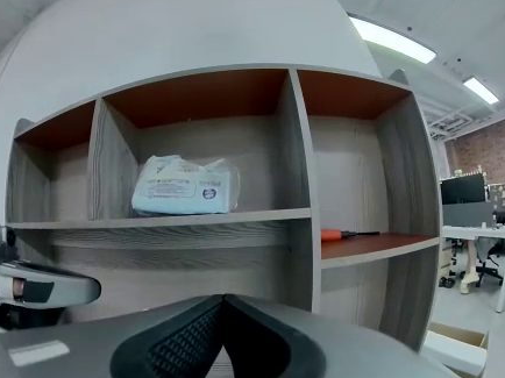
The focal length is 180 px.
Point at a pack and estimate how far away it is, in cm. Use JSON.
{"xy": [185, 185], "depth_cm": 21.5}
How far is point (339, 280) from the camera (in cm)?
32.3
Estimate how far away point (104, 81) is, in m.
0.364
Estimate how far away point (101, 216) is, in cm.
23.8
